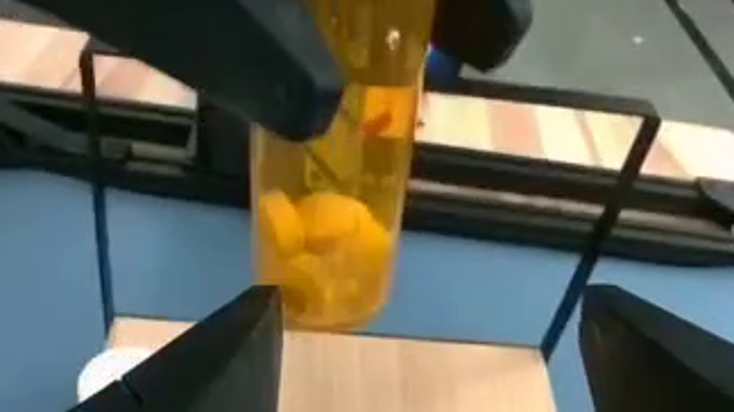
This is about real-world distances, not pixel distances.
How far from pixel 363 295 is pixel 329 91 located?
0.039 meters

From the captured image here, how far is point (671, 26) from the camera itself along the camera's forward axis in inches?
111.07

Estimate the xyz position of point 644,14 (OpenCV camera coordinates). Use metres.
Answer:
(1.098, -0.757, 2.884)

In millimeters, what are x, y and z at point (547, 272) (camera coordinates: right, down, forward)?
(111, 41, 452)

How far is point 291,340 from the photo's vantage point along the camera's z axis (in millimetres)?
328

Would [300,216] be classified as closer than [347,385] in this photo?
Yes

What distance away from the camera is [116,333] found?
0.319 metres

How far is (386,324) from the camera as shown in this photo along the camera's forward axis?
40.1 centimetres

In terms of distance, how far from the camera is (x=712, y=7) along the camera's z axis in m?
2.992

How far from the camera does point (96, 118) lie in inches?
18.05

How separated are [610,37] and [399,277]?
8.170 ft

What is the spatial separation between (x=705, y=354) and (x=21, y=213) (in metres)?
0.417

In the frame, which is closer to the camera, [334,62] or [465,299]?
[334,62]

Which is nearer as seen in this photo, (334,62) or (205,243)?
(334,62)

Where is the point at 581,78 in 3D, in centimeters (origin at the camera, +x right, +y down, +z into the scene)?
(69.7, -41.7, 238.5)

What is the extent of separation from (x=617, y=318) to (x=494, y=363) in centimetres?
24.9

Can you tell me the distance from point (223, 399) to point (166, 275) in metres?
0.345

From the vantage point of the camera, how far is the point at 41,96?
0.486 m

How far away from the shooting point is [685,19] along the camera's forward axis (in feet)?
8.886

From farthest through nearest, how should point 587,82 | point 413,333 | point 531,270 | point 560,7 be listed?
point 560,7 > point 587,82 > point 531,270 > point 413,333

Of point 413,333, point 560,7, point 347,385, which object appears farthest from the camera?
point 560,7

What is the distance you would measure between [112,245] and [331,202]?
35.0 cm

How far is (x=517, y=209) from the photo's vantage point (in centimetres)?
47.4
